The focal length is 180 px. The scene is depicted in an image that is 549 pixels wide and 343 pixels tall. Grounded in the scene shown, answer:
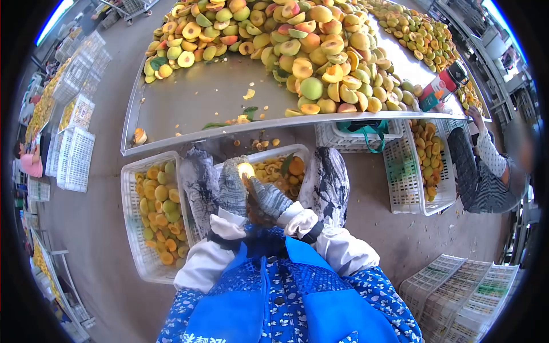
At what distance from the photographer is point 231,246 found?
0.327 metres

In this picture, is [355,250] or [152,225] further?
[152,225]

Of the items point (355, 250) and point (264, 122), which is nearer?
point (355, 250)

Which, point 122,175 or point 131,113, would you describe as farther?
point 122,175

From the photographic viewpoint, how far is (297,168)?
0.647 metres

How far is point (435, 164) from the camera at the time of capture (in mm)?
681

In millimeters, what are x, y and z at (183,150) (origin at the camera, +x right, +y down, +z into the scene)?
(-539, -83, 903)

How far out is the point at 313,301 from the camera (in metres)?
0.157

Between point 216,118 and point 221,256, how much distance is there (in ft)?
1.234

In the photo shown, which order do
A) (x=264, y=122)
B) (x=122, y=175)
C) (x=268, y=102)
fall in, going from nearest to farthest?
(x=264, y=122), (x=268, y=102), (x=122, y=175)

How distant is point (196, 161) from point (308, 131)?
0.628m

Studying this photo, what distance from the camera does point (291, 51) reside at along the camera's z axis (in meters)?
0.428

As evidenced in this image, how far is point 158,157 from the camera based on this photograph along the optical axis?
24.85 inches

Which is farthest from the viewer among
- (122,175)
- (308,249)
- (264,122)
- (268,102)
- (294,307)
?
(122,175)

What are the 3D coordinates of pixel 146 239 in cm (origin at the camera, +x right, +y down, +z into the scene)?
(-67.6, 38.5, 66.3)

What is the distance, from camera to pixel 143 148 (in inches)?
16.87

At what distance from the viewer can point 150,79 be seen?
1.740 ft

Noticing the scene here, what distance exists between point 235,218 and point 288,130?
25.91 inches

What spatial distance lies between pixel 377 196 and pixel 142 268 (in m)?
1.290

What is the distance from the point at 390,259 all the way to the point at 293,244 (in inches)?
35.97

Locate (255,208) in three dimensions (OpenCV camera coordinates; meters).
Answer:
(-0.049, 0.097, 0.382)

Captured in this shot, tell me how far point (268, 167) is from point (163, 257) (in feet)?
2.250

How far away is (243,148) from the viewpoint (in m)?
0.901
